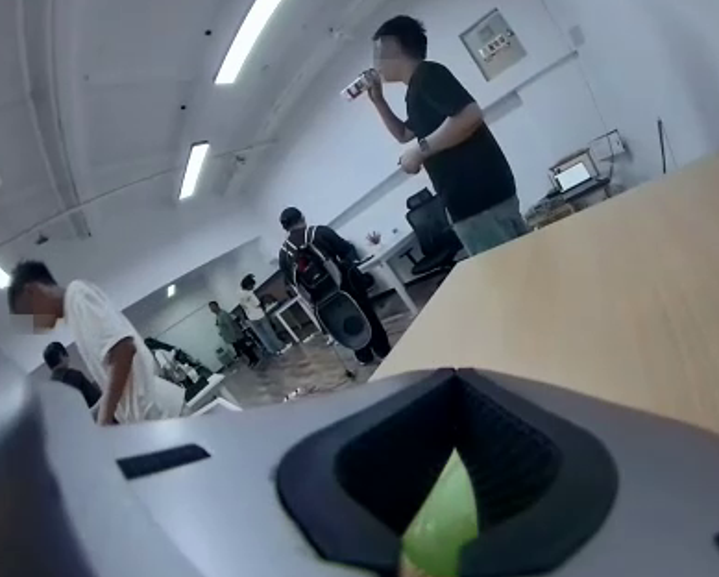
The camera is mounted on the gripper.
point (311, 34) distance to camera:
2.35 metres
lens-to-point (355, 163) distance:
3.29 metres
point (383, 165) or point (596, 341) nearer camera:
point (596, 341)
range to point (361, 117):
2.88 metres
